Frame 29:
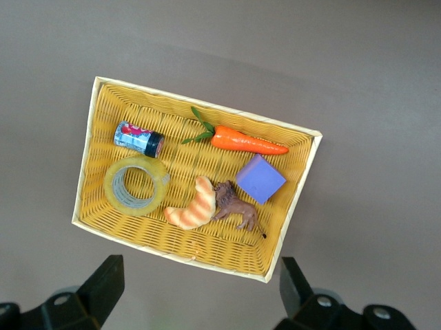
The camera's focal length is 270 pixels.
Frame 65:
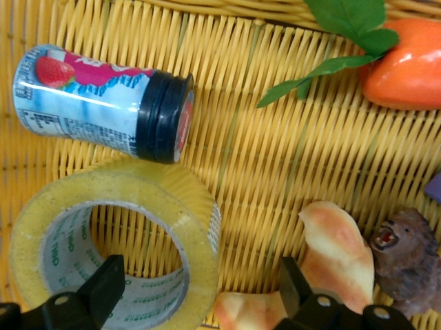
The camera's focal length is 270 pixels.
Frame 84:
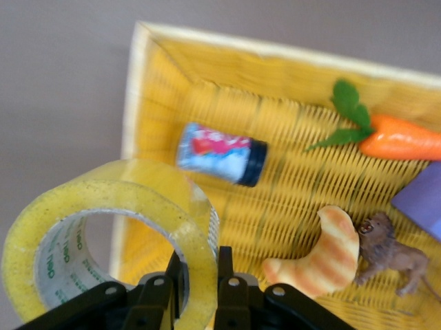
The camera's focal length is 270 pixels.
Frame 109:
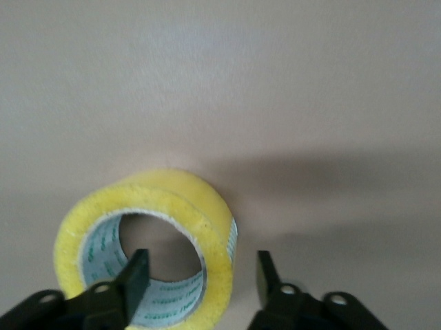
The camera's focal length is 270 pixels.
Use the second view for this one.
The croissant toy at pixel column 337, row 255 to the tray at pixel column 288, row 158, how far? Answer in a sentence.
I get 6.4 cm.
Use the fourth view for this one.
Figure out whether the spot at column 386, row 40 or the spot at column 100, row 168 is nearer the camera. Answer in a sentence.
Pretty sure it's the spot at column 386, row 40.
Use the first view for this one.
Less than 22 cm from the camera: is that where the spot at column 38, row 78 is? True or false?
false
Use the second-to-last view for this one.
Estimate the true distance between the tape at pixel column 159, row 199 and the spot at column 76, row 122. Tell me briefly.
Around 22.9 cm.
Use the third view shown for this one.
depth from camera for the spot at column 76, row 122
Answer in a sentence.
It's about 29.8 cm away.
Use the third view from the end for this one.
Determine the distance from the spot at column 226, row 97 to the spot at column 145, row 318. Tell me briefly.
Straight line: 14.3 cm.
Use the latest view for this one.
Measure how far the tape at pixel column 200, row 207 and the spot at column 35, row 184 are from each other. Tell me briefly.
Somewhere around 15.3 cm.
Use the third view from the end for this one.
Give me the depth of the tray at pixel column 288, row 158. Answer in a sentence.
I'd estimate 17.0 cm.
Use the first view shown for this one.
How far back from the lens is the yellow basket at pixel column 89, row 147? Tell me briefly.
46.8 cm from the camera.
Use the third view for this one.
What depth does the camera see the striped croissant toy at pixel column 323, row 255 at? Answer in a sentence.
It's about 28.5 cm away.
